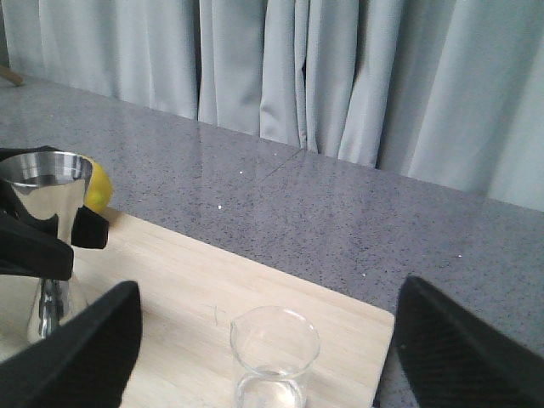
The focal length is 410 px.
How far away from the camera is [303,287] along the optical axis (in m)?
0.35

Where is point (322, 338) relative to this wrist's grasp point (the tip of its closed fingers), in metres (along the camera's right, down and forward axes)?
(0.034, 0.074, 0.190)

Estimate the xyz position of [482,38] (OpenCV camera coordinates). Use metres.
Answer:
(0.246, -0.186, 0.499)

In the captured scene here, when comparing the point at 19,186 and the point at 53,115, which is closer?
the point at 19,186

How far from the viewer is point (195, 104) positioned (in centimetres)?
73.9

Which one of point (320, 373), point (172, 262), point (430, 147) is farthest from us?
point (430, 147)

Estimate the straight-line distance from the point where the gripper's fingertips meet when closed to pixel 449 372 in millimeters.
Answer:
47

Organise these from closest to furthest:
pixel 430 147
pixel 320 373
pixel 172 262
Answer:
1. pixel 320 373
2. pixel 172 262
3. pixel 430 147

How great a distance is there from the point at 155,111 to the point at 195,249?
1.488ft

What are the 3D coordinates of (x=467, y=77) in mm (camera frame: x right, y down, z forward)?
(239, -146, 522)

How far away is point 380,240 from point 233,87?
1.188 feet

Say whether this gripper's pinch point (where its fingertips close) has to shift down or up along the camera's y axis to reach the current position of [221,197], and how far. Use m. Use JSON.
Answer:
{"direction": "up", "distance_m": 0.029}

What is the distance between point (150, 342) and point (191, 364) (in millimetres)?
35

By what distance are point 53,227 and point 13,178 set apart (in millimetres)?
35

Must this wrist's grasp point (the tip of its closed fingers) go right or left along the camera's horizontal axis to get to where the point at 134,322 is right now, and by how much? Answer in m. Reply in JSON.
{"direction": "left", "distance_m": 0.036}

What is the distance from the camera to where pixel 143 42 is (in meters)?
0.74

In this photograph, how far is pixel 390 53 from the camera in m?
0.55

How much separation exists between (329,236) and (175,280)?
0.594 ft

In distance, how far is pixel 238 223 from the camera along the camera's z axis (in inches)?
18.20

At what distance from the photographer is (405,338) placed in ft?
0.36

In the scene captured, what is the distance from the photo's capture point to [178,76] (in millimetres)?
723

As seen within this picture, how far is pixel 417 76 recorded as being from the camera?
0.56 metres

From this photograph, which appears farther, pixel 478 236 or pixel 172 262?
pixel 478 236

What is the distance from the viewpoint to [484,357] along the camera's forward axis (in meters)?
0.07

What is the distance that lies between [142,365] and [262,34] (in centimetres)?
52.8

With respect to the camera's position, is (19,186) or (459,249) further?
(459,249)

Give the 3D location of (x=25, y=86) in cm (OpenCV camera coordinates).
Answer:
(-48.8, -21.3, 82.2)
